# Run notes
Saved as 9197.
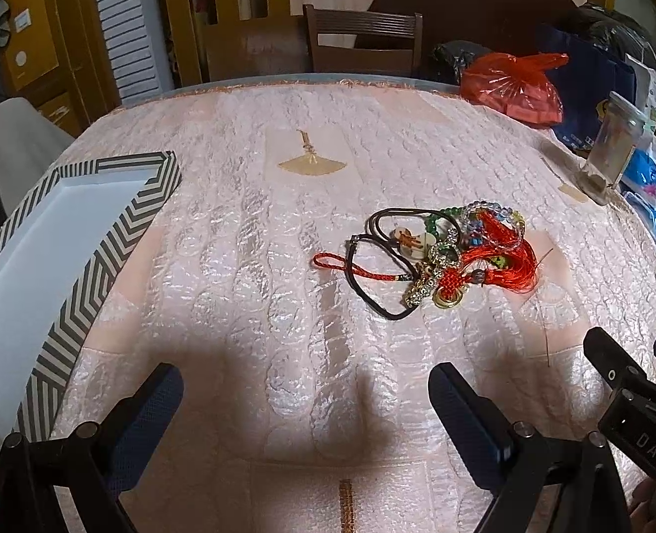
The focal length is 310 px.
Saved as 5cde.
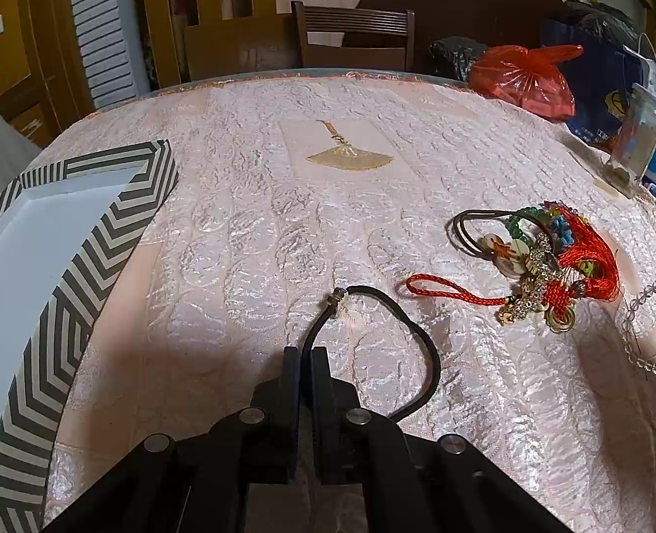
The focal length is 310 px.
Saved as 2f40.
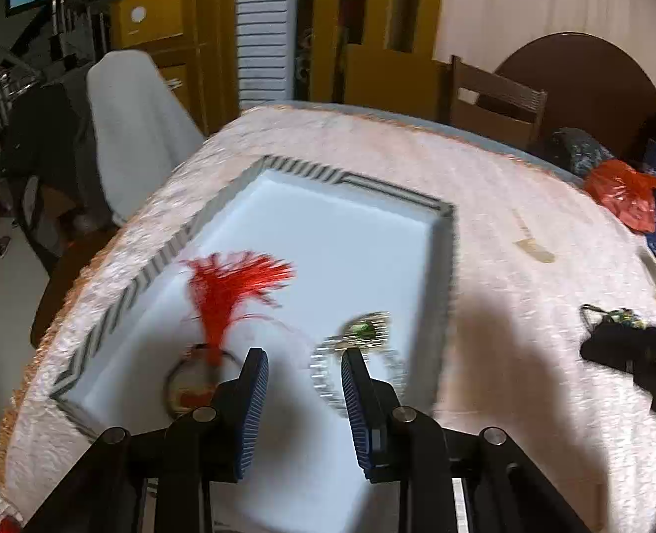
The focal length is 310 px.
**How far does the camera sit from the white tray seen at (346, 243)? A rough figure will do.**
295 mm

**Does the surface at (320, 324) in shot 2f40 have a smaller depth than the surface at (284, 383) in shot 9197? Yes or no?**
No

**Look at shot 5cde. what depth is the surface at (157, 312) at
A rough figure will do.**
137 mm

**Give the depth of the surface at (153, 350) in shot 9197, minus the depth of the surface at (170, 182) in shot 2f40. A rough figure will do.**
-178 mm

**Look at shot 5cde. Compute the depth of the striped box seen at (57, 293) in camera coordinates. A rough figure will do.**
96 mm

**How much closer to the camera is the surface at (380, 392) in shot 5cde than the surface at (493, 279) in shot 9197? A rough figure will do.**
103 mm

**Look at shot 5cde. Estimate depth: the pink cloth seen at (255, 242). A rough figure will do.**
173 mm

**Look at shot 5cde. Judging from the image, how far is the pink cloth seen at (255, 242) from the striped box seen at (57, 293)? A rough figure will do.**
113 mm

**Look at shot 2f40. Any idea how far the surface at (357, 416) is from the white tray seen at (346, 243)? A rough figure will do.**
221 mm

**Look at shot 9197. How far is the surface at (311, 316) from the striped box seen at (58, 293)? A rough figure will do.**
234 mm

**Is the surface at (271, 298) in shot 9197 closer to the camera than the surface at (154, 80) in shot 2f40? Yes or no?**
Yes

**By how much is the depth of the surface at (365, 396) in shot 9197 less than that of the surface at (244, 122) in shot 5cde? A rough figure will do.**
138 mm

